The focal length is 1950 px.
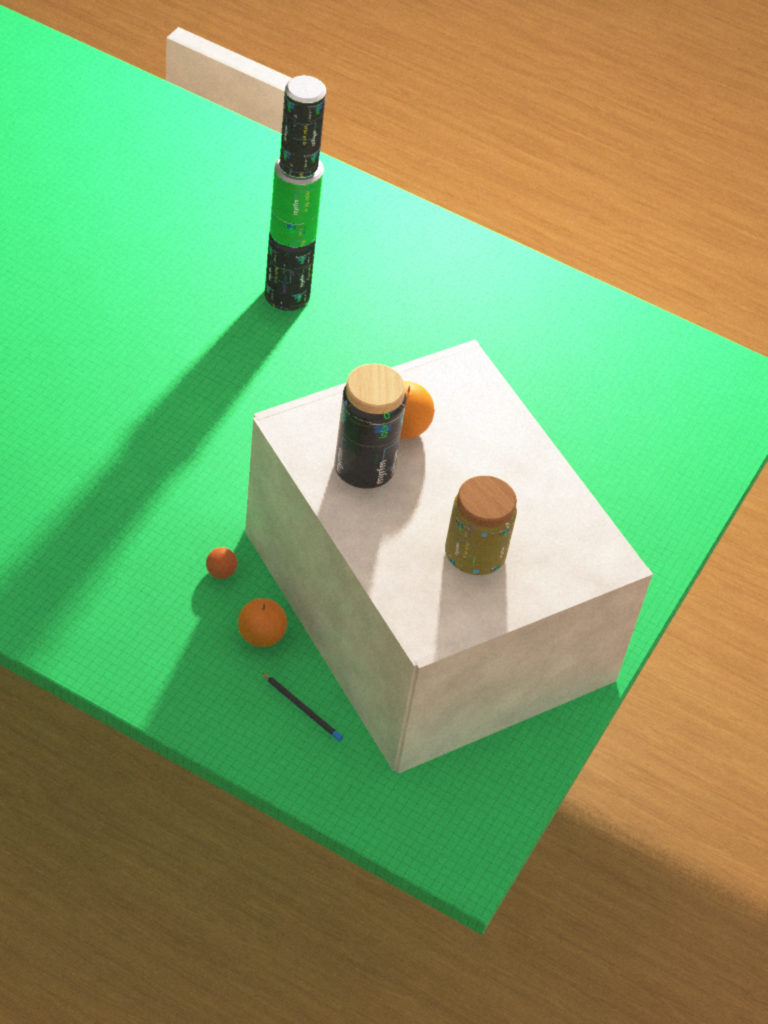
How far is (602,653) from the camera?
7.713 ft

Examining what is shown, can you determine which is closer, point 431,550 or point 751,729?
point 431,550

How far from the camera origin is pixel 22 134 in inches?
116.54

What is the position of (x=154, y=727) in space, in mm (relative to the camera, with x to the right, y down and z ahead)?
(-273, 256, 2321)

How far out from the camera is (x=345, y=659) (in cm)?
233.8

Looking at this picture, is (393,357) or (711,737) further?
(711,737)

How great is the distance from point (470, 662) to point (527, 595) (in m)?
0.10

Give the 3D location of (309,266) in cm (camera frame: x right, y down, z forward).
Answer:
(-10.4, -34.3, 272.7)

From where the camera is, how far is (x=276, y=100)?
3926 mm

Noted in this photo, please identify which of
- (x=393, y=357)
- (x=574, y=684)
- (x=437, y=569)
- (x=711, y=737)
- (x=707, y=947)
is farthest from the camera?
(x=711, y=737)

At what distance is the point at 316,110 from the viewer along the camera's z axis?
8.232ft

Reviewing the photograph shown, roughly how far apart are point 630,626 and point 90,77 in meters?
1.33

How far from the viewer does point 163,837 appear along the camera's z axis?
10.178ft

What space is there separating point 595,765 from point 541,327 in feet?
2.75

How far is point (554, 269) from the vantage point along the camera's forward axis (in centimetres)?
289.0

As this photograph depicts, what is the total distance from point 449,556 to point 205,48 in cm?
203.1

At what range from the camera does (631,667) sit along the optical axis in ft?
8.03
